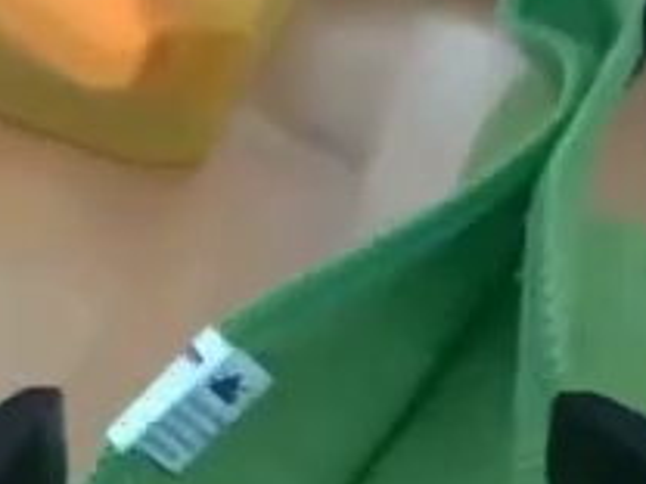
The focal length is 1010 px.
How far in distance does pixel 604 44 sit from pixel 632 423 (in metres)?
0.091

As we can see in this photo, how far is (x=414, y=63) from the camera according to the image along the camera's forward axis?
0.397m

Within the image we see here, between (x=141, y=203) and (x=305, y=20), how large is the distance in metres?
0.153

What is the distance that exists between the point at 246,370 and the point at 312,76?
0.237 m

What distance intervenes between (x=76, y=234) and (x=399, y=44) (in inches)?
7.53

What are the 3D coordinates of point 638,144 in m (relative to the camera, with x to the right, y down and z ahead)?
(0.115, -0.036, 0.391)

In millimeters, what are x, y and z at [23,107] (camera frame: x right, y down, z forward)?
(-85, -38, 279)

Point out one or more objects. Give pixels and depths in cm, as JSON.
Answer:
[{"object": "white label", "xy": [194, 401], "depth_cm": 14.0}]

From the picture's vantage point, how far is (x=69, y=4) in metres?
0.260

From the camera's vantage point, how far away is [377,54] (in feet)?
1.300

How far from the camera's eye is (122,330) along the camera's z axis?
0.771ft

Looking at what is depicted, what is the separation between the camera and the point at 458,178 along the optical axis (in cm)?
33.5

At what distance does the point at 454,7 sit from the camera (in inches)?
17.85

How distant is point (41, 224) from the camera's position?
0.842 ft

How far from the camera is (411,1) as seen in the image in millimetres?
446
